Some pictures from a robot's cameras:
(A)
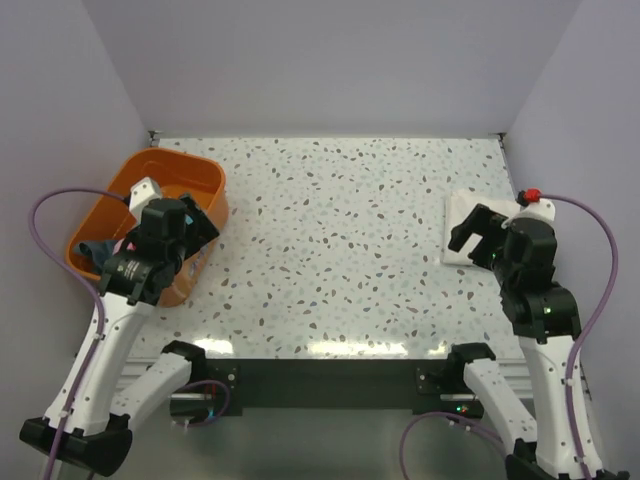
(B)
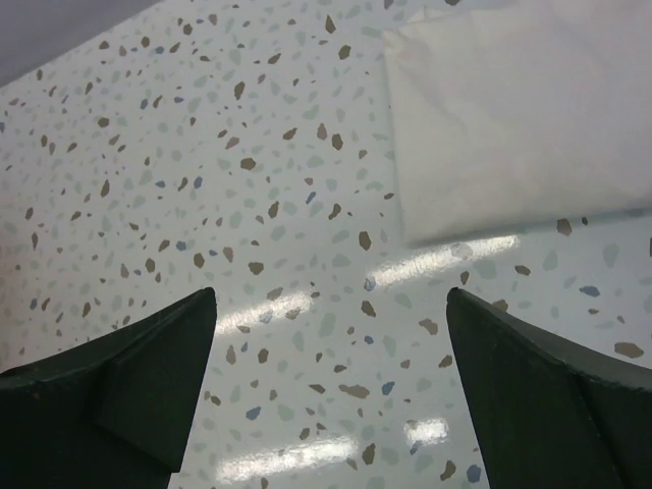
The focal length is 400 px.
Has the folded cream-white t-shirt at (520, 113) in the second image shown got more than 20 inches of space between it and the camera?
No.
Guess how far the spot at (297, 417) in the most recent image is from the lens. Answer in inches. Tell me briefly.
Close to 16.2 inches.
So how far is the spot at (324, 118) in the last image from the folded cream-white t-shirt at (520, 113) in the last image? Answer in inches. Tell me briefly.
approx 8.2 inches
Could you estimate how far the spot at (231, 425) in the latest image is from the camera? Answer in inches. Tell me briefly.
Maybe 16.9 inches.
